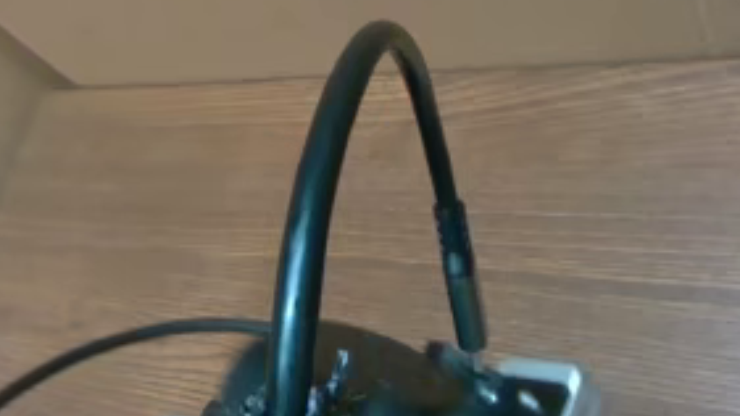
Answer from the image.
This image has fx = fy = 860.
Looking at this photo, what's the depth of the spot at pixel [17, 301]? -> roughly 83.7 cm
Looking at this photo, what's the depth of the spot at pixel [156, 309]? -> roughly 74.3 cm
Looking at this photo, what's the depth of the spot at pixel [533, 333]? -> roughly 57.4 cm
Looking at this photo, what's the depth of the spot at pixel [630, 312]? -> roughly 55.0 cm
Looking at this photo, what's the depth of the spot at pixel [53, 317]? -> roughly 80.1 cm
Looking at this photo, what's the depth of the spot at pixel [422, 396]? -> roughly 24.5 cm
